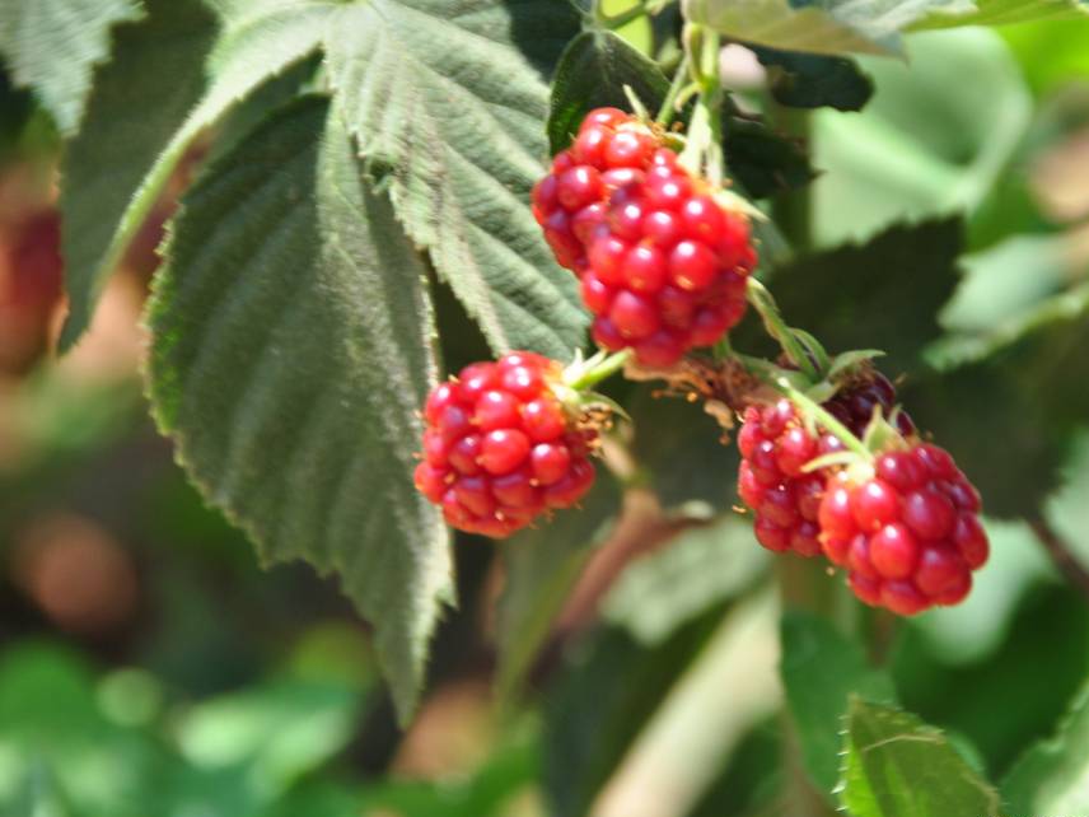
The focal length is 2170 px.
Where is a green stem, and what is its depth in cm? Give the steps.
Position in the image: (706, 103)
Endpoints: (700, 24), (710, 181)
Span in pixels = sqrt((710 - 700)**2 + (181 - 24)**2) = 157 px
Physical span ~ 1.4 cm
Distance from the camera = focal length * physical span / span in pixels = 2170 * 1.4 / 157 = 19.4 cm
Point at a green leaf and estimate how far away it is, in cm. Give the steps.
Position in the image: (304, 374)
Endpoints: (247, 140), (402, 713)
Span in pixels = sqrt((402 - 247)**2 + (713 - 140)**2) = 594 px
Physical span ~ 6.0 cm
Distance from the camera = focal length * physical span / span in pixels = 2170 * 6.0 / 594 = 21.9 cm
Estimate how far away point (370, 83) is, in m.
0.213
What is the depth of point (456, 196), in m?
0.212
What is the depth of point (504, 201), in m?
0.213
